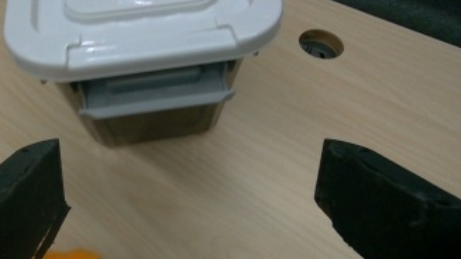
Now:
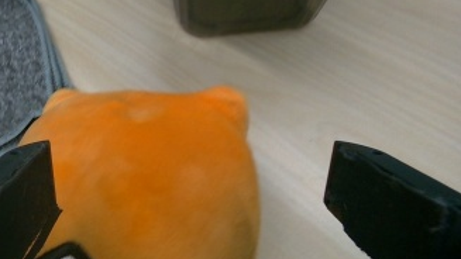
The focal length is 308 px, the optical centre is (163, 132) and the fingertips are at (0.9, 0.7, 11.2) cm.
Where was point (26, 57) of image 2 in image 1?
out of view
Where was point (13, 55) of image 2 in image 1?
out of view
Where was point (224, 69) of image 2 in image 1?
[130, 181]
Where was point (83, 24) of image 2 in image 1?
out of view
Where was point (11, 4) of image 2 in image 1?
out of view
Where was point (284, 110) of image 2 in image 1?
[181, 224]
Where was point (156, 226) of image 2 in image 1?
out of view
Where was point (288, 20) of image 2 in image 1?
[193, 125]
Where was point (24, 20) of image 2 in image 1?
out of view
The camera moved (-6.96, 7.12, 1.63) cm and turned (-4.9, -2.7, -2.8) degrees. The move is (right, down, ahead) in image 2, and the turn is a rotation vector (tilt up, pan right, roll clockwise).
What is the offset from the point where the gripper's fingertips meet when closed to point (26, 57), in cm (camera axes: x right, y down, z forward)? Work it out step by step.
In image 1: out of view, so can't triangulate
Depth by eye ≈ 25.5 cm
Right of the camera = (x − centre x) × depth / focal length = (26 − 163) × 25.5 / 308 = -11.3 cm
Down from the camera = (y − centre y) × depth / focal length = (57 − 132) × 25.5 / 308 = -6.2 cm
Offset = (right, down, depth) − fingertips = (-11.3, -6.2, 25.5) − (0.9, 0.7, 11.2) = (-12.2, -6.9, 14.3) cm
Is that point where the fingertips would close? no
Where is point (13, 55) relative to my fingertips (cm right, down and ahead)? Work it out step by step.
In image 1: out of view, so can't triangulate
Depth by eye ≈ 25.7 cm
Right of the camera = (x − centre x) × depth / focal length = (13 − 163) × 25.7 / 308 = -12.5 cm
Down from the camera = (y − centre y) × depth / focal length = (55 − 132) × 25.7 / 308 = -6.4 cm
Offset = (right, down, depth) − fingertips = (-12.5, -6.4, 25.7) − (0.9, 0.7, 11.2) = (-13.4, -7.1, 14.5) cm
Is that point where the fingertips would close? no
